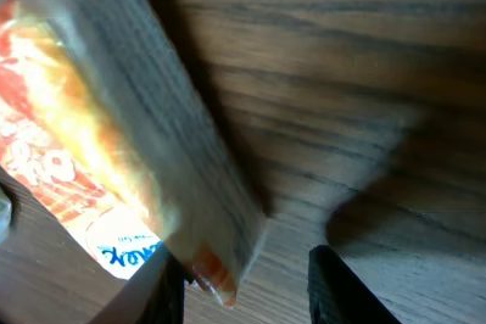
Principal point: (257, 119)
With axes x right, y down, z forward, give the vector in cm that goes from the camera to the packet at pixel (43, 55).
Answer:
[-3.4, -1.0, 6.2]
